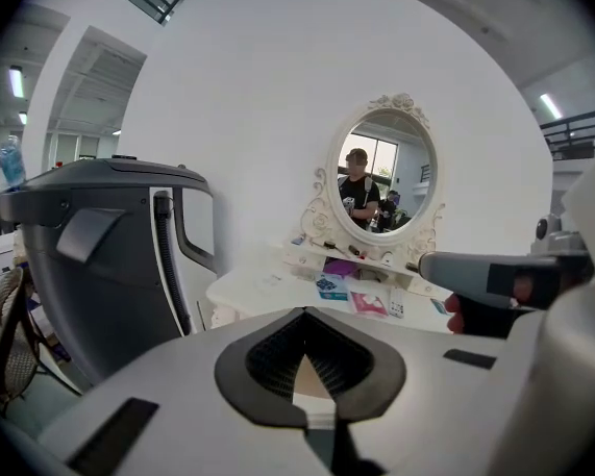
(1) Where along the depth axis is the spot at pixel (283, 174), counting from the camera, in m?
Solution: 0.667 m, roughly.
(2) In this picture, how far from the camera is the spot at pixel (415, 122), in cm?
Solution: Maybe 50.1 cm.
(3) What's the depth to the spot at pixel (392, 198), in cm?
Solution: That's 63.0 cm.
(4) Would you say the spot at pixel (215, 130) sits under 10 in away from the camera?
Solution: no
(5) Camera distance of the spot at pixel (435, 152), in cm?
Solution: I'd estimate 50.8 cm.
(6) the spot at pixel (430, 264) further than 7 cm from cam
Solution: yes
